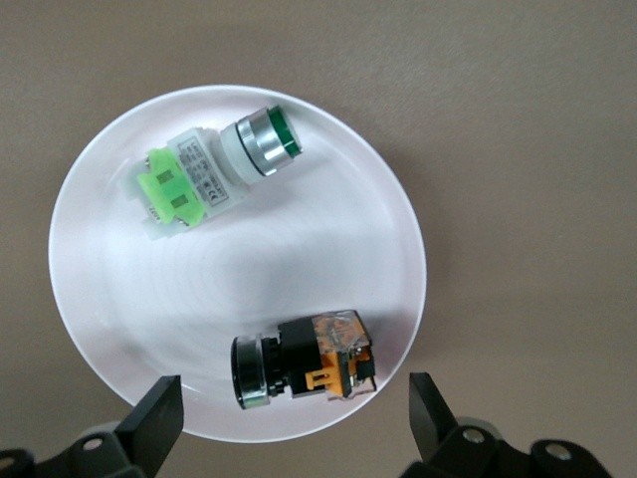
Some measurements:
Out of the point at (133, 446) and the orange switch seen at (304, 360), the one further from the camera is the orange switch seen at (304, 360).
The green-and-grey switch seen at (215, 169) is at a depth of 0.163m.
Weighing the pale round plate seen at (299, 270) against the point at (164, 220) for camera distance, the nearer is the point at (164, 220).
